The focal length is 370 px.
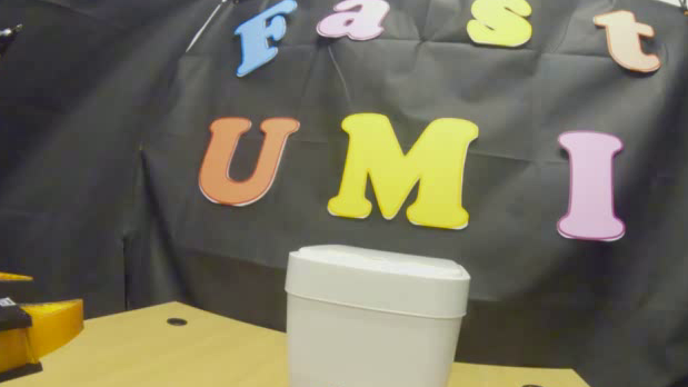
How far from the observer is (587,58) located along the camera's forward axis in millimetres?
745

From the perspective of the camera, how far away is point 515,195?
2.462ft

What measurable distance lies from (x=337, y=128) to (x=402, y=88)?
8.33 inches

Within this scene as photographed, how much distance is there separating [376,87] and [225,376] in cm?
85.7

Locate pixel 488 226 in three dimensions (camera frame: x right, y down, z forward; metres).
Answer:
(0.326, 0.081, 0.758)

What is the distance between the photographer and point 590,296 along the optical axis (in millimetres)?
629

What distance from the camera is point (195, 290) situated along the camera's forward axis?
986mm

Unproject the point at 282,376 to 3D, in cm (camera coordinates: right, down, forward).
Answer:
(-13.9, 38.1, 59.2)

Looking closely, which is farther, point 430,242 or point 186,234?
point 186,234

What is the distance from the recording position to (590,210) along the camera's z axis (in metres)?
0.66

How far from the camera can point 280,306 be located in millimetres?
885

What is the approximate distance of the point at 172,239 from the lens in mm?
1017

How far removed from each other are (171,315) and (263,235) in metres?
0.38

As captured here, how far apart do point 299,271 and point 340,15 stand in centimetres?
104.6

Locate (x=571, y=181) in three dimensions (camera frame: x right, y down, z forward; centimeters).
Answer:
(51.1, -4.5, 69.4)

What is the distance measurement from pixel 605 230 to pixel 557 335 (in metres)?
0.30

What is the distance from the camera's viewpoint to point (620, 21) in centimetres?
70.7

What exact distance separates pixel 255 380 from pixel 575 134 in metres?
0.93

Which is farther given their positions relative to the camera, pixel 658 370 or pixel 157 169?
pixel 157 169

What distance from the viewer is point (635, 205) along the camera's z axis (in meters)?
0.62

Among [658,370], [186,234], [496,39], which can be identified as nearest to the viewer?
[658,370]

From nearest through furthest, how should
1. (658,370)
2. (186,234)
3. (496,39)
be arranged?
(658,370)
(496,39)
(186,234)

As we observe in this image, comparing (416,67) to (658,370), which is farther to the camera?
(416,67)
